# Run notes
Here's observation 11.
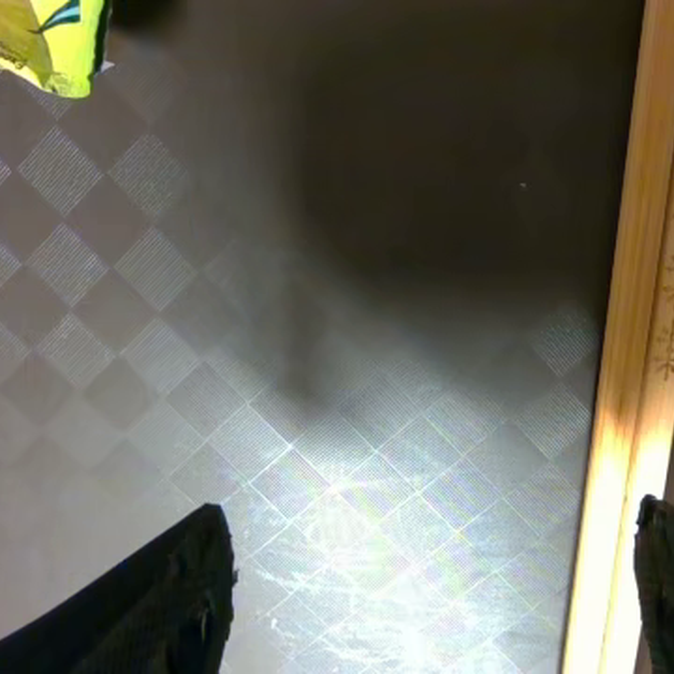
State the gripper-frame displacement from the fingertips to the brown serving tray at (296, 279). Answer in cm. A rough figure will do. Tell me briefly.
Roughly 2 centimeters left, 3 centimeters up and 4 centimeters forward.
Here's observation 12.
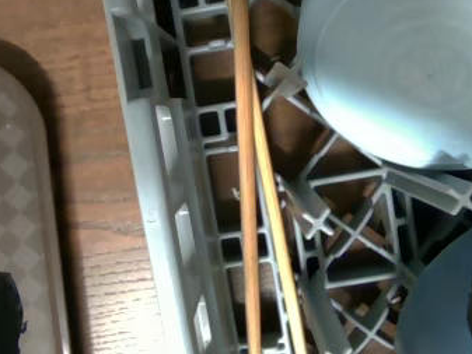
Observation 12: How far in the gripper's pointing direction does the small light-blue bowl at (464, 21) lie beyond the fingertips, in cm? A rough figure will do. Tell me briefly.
Approximately 7 centimeters.
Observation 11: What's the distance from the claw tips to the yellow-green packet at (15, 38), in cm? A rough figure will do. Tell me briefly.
10 centimeters from the fingertips.
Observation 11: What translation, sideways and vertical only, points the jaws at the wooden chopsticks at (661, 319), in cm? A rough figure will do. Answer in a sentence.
Move 5 centimeters right and 3 centimeters up to align with the wooden chopsticks at (661, 319).
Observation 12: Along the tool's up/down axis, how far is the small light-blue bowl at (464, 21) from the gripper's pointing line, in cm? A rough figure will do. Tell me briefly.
About 5 centimeters up.
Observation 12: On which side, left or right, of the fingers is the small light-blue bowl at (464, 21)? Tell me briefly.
My answer: right.
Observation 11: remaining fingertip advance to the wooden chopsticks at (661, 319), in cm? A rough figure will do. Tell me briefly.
About 4 centimeters.
